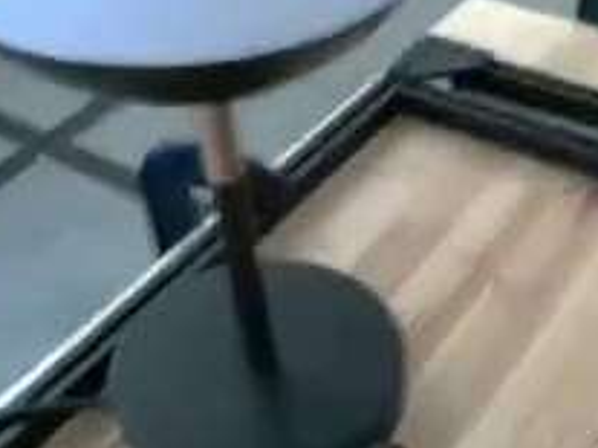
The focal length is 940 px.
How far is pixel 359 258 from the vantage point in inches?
23.05

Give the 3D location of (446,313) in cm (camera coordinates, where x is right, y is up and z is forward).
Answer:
(8.7, -5.2, 54.2)

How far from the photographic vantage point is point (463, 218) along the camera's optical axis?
605mm

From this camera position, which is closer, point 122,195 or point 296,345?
point 296,345

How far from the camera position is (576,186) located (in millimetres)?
619

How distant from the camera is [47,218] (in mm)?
2063

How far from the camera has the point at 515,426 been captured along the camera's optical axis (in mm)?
472

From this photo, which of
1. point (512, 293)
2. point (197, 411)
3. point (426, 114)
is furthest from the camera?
point (426, 114)

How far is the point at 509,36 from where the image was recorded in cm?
76.6

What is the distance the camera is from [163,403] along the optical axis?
0.478m

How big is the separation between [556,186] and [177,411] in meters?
0.302

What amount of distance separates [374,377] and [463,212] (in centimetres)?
17.4

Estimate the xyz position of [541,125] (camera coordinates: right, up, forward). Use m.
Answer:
(0.170, 0.069, 0.649)

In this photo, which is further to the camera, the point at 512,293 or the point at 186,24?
the point at 512,293

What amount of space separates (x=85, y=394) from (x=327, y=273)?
0.147 metres

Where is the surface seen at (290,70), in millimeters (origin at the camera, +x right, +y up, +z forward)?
(-1, 48, 309)

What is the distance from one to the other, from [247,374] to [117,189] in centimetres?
167.5

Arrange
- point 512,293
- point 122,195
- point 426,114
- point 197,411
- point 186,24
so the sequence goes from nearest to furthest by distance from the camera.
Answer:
point 186,24 → point 197,411 → point 512,293 → point 426,114 → point 122,195

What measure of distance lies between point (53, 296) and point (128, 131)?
0.547 metres

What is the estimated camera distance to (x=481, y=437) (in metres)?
0.470

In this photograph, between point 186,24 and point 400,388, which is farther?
point 400,388

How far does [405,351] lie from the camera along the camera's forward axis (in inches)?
20.58

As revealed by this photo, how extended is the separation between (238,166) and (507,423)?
0.643ft
